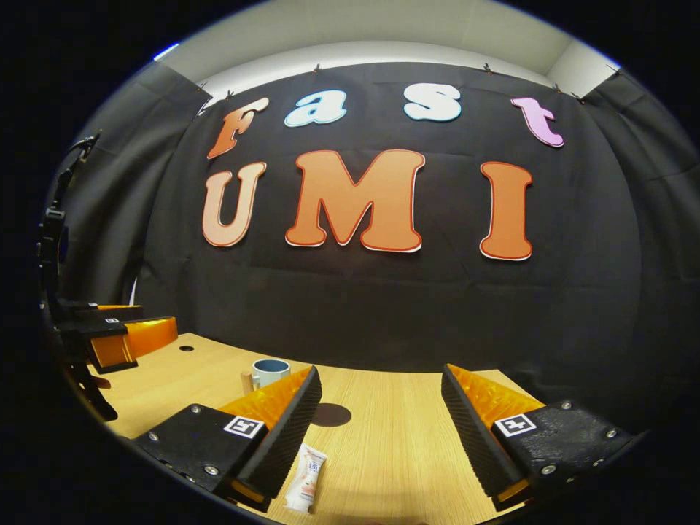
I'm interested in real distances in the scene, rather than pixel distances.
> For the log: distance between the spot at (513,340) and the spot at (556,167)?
about 51.8 centimeters
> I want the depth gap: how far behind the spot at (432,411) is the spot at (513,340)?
about 12.8 centimeters
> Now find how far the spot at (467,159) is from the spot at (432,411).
about 59.2 centimeters
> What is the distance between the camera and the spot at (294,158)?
about 54.3 centimeters
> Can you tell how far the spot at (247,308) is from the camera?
about 61.5 centimeters
